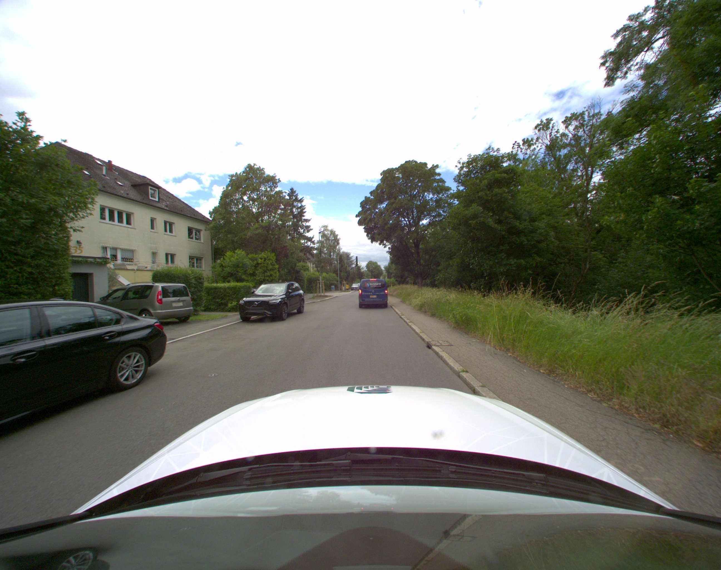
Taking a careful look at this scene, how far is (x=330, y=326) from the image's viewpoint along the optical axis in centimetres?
973

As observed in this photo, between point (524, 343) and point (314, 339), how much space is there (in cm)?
510

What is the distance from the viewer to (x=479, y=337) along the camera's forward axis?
699 cm

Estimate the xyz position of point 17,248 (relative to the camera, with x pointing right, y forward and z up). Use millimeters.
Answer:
(-10064, 7811, 985)

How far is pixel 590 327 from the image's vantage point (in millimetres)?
4522

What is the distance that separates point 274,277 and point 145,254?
1045 cm

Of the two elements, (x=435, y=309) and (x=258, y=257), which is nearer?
(x=435, y=309)

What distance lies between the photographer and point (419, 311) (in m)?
13.8

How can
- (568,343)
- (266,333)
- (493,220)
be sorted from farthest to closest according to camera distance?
(493,220), (266,333), (568,343)

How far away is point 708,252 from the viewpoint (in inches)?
448

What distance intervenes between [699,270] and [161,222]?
34.7 meters

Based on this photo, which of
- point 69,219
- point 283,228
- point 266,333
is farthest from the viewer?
point 283,228

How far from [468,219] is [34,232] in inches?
718

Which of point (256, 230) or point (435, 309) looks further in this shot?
point (256, 230)

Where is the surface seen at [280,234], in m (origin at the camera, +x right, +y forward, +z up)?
(-8.43, 26.76, 4.80)

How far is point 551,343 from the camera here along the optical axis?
445 cm

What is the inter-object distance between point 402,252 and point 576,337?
3321cm

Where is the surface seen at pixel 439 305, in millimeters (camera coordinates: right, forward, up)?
(3103, 11292, -913)

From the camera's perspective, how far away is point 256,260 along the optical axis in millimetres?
24781

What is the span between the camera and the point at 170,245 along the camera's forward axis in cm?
2498

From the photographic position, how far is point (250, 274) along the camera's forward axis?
80.1ft

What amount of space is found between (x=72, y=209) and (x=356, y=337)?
407 inches

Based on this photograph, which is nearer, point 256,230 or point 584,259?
point 584,259
